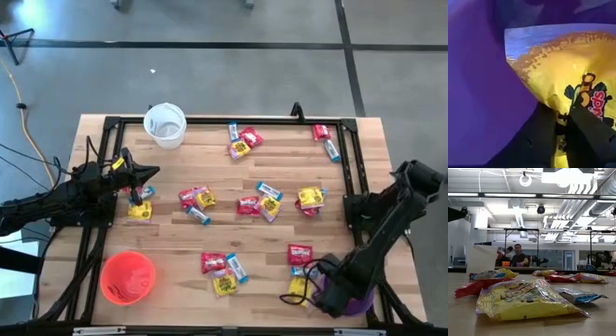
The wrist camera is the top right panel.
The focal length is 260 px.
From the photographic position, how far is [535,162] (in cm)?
6.1

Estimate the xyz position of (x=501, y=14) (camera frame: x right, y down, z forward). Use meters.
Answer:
(-0.019, -0.043, 0.158)

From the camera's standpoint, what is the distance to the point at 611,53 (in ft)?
0.361

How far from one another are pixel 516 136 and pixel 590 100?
4.5 cm

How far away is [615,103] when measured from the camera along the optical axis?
0.111 metres

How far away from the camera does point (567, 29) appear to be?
0.343ft

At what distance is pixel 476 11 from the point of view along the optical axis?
0.148 m

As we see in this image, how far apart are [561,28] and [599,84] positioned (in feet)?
0.094

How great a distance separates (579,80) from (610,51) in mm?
22

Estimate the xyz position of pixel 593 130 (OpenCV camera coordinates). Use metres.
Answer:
(0.018, 0.014, 0.078)

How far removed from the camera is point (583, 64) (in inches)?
4.09

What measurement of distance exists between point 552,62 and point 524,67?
0.011 m

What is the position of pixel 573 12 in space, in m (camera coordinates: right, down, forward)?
(0.027, -0.046, 0.162)

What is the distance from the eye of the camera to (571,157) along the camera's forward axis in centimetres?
9.1

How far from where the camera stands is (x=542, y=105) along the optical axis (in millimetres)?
100

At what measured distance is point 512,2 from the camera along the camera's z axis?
0.508 ft

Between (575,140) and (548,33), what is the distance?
0.142 ft
